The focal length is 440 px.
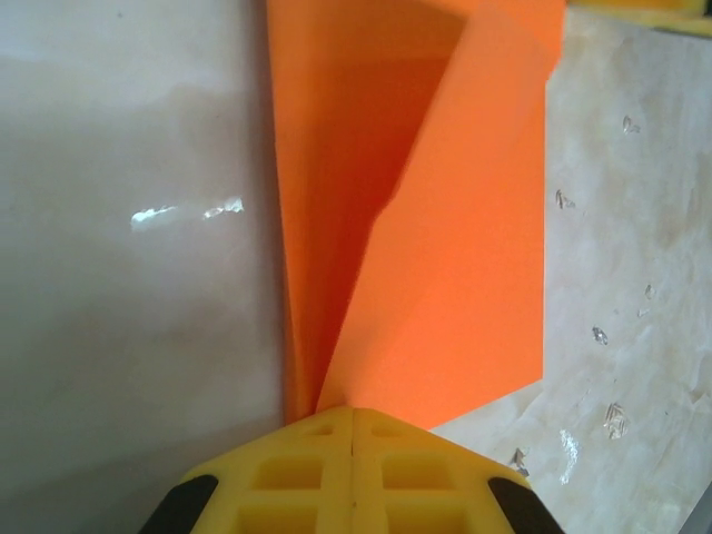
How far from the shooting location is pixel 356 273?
3.68 inches

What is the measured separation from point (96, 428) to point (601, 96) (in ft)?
0.565

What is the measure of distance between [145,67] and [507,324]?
0.106 metres

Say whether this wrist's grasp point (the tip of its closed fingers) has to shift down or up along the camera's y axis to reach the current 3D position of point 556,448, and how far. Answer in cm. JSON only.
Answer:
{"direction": "down", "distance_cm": 2.8}

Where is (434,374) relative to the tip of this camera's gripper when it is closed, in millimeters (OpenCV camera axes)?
(20, -9, 14)

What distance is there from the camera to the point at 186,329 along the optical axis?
7.5 cm

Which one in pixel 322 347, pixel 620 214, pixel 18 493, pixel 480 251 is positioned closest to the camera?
pixel 18 493

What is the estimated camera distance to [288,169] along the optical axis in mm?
83

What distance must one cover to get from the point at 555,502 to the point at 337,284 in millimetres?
126

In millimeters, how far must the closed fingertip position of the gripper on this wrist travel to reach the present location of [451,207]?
57

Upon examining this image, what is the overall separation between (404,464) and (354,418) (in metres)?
0.015

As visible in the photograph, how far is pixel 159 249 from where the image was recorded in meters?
0.072

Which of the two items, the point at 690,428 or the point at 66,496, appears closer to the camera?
the point at 66,496

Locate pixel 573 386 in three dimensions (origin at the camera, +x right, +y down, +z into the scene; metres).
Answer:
(0.079, 0.041, 0.154)

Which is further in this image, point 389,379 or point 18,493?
point 389,379

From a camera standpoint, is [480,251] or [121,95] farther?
[480,251]

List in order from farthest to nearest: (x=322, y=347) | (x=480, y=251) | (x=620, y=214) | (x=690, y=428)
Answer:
(x=690, y=428) > (x=620, y=214) > (x=480, y=251) > (x=322, y=347)

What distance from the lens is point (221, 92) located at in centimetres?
7.5

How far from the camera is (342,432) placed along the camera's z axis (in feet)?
0.258

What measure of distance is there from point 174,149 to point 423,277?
0.197 feet

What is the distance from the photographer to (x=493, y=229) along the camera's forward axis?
0.117 m

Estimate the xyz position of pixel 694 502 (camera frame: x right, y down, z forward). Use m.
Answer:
(0.196, 0.131, 0.245)

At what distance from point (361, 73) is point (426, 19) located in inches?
0.89

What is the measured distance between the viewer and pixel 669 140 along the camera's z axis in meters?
0.185

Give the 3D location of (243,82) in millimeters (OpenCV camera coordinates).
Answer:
(-19, -33, 77)

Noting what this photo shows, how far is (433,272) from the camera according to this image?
10.5 centimetres

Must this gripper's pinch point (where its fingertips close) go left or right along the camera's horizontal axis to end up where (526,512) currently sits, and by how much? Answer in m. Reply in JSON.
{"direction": "right", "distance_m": 0.022}
